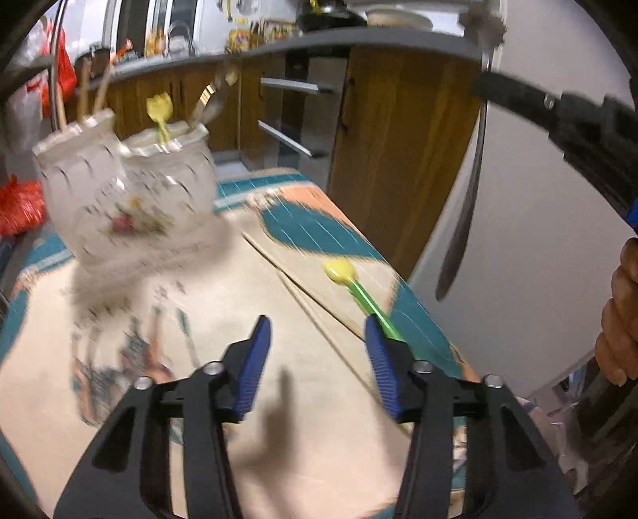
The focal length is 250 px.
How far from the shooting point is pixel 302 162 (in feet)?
2.759

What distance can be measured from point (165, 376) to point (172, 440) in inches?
1.65

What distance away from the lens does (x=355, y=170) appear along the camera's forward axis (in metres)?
0.612

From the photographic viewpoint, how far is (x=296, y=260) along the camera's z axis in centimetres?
21.1

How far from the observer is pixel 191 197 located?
18.0 centimetres

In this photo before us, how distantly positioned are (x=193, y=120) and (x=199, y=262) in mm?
141

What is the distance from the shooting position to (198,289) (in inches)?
6.86

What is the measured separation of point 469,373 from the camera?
0.142 meters

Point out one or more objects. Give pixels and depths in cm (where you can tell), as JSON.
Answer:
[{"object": "white fridge wall", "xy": [538, 199]}, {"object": "green-handled yellow utensil", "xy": [359, 291], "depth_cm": 18.8}, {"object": "patterned table", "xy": [207, 319], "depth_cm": 15.7}, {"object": "long metal handle", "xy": [466, 208]}]

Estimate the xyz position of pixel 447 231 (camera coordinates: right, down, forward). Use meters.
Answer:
(0.192, -0.045, 0.320)

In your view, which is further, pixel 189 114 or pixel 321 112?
pixel 189 114

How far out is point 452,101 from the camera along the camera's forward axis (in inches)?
12.38

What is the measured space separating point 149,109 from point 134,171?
8.3 centimetres

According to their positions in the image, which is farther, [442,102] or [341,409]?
[442,102]

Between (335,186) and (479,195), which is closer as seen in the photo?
(479,195)

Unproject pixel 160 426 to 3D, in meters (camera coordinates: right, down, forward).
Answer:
(-0.049, 0.052, 0.053)

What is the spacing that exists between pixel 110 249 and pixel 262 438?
0.197 meters

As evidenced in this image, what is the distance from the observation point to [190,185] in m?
0.173
